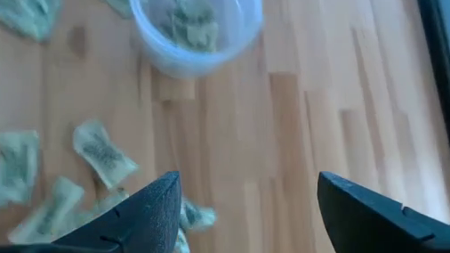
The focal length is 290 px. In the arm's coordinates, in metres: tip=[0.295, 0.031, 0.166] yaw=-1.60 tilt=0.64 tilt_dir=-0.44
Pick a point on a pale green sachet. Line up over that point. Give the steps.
Pale green sachet: at (14, 163)
Spot straight below the gripper: (183, 192)
Error right in the picture: about -0.140 m
Error up in the picture: about 0.021 m
Picture right, in the arm's axes = (cos(yaw), sin(yaw)) = (cos(-1.60), sin(-1.60)) = (-0.029, -1.000)
Picture up, in the arm's axes = (-sin(yaw), cos(yaw)) = (1.000, -0.029)
Move = error right * picture right + error up * picture up = -0.140 * (-0.029, -1.000) + 0.021 * (1.000, -0.029) = (0.025, 0.139) m
Target = tip + move = (0.295, 0.031) + (0.025, 0.139) = (0.320, 0.170) m
Length of the move = sqrt(0.025^2 + 0.139^2) = 0.141 m
Already lined up (within 0.02 m)? 0.141 >= 0.02, so no
